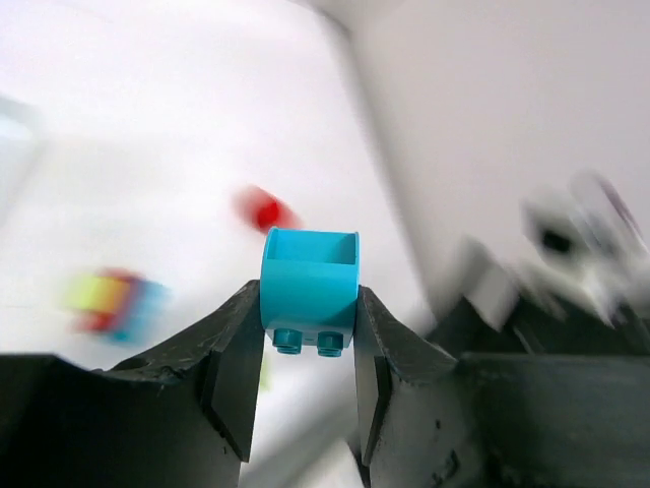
Prompt: Which of the surface at (x=40, y=69) and the surface at (x=200, y=435) is at the greater distance from the camera?
Response: The surface at (x=40, y=69).

Prompt: depth of the surface at (x=110, y=285)
Response: 36.7 cm.

Prompt: camera to the surface at (x=220, y=351) distance pls
Response: 8.4 cm.

Prompt: What is the Euclidean distance between the surface at (x=200, y=435) and the surface at (x=220, y=351)?
Response: 1.7 cm.

Prompt: From where the camera sits, does the surface at (x=457, y=318) lie nearer than the surface at (x=300, y=443)? (yes/no)
Response: Yes.

Prompt: Determine whether the surface at (x=474, y=322) is positioned at a distance of less than 20 cm from the camera. (yes/no)
Response: No.

